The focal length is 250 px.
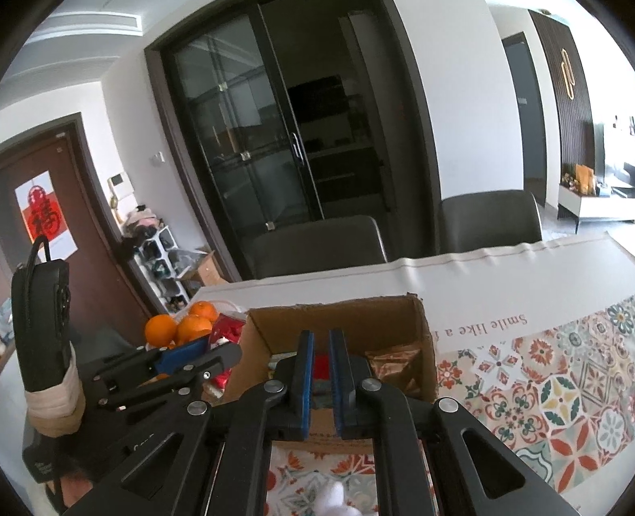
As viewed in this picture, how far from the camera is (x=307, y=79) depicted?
102.74 inches

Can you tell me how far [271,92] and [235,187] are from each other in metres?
0.68

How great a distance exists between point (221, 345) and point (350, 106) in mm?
3339

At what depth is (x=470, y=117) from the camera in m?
1.00

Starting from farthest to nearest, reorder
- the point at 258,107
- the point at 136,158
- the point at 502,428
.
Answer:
the point at 136,158 → the point at 258,107 → the point at 502,428

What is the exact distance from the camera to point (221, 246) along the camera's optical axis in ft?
5.74

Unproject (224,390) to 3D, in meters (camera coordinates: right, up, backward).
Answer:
(-0.109, -0.153, -0.247)

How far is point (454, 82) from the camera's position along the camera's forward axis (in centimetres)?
91.9

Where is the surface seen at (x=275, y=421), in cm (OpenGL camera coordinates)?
(-1.3, -5.1, -6.5)

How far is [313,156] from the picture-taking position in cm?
305.4

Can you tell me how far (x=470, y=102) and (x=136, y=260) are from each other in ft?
8.01

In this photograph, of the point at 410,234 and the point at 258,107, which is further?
the point at 410,234

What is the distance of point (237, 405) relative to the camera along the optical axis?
0.07 m

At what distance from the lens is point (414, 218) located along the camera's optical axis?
5.233 ft

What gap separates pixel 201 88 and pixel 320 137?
2.05 m

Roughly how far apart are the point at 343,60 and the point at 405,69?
80.09 inches

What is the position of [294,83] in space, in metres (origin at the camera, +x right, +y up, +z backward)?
(-0.298, 2.267, -2.647)

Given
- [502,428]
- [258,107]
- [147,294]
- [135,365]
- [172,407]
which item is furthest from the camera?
[147,294]

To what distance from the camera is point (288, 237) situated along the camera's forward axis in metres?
0.68

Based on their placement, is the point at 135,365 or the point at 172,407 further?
the point at 135,365

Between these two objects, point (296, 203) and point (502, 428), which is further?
point (296, 203)

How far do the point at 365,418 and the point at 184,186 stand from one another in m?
1.78

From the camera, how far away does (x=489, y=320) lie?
0.36 meters
